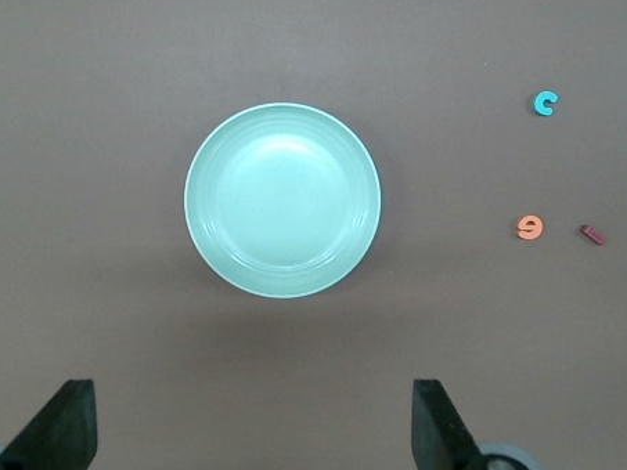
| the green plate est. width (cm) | 20 |
